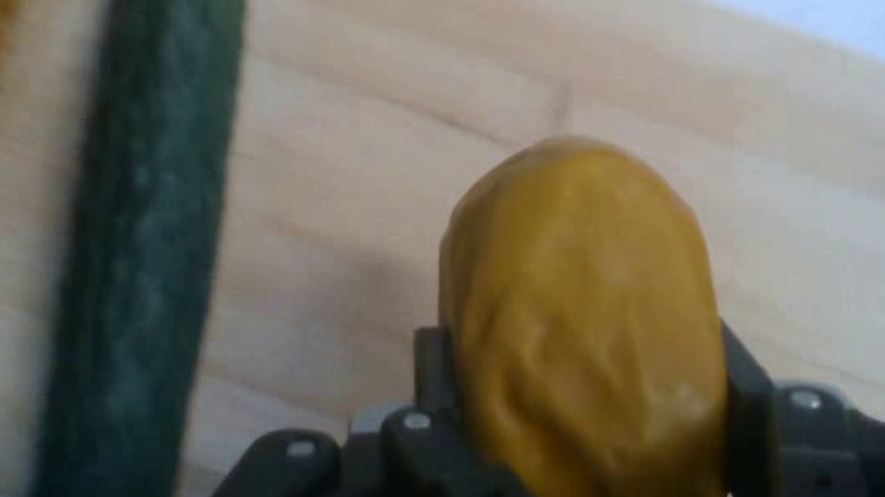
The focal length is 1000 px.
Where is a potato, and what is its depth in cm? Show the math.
Pixel: (586, 326)
Opposite edges: (452, 338), (721, 332)
Apparent span = √((721 - 452)² + (338 - 332)²) = 269 px
Physical span ≈ 4.1 cm
Distance from the camera = focal length × physical span / apparent span = 1000 × 4.1 / 269 = 15.2 cm
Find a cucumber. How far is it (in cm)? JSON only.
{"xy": [147, 258], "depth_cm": 26.7}
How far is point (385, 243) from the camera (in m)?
0.31
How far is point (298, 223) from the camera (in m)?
0.31
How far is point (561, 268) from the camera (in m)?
0.16
